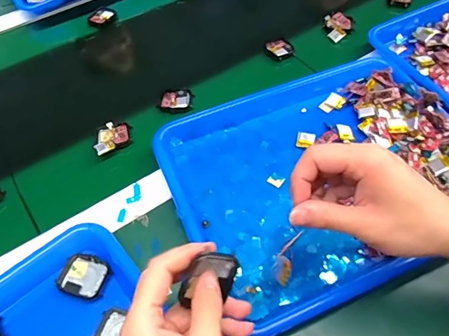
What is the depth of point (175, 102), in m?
0.541
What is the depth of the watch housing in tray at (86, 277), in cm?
38.6
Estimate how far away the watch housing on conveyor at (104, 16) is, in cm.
68.2
